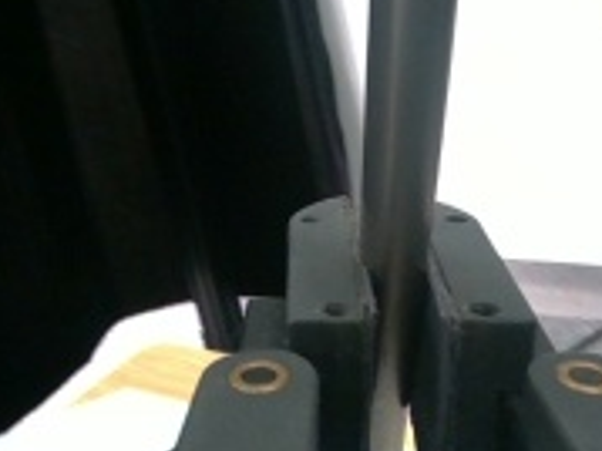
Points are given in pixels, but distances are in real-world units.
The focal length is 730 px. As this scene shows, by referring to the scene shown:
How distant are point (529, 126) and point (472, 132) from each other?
14.6 centimetres

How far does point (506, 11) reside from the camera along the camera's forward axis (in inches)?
66.24

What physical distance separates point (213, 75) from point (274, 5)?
210 millimetres

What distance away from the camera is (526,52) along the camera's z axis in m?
1.70

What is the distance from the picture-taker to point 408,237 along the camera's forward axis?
0.276ft

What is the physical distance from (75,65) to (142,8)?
19.0 cm

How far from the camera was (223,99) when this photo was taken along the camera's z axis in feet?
5.01

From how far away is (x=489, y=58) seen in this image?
1752 mm

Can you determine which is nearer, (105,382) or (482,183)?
(105,382)

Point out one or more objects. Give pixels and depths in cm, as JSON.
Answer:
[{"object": "flat blade", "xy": [408, 68], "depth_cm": 7.4}]

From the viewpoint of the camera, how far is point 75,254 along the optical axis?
1567mm

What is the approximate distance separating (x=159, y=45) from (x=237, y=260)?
51.5 cm

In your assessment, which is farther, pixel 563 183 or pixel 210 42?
pixel 563 183

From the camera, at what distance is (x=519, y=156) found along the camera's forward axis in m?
1.81

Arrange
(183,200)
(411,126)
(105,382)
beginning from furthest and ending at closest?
(183,200), (105,382), (411,126)

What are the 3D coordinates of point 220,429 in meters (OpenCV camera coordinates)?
(-0.007, 0.018, 0.064)

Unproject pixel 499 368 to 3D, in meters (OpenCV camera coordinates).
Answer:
(0.021, 0.015, 0.078)

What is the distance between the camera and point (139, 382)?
2.224ft
